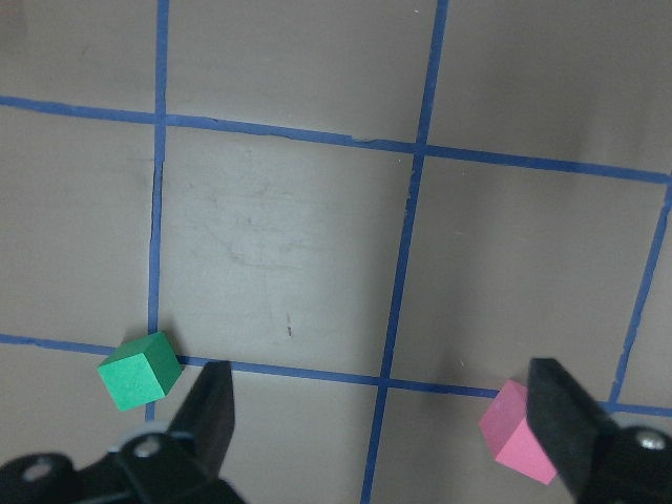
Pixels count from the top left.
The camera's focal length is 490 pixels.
depth at the spot at (450, 254) ... 474 mm.
the spot at (549, 24) depth (from camera) ... 426 mm.
est. distance the spot at (151, 221) to the spot at (549, 24) ... 402 mm.
distance from camera to the spot at (575, 318) ... 487 mm.
the spot at (169, 234) / the spot at (575, 318) distance ... 406 mm.
range to the spot at (443, 138) ... 449 mm.
the spot at (169, 234) camera depth ... 472 mm.
depth of the spot at (151, 221) ... 469 mm.
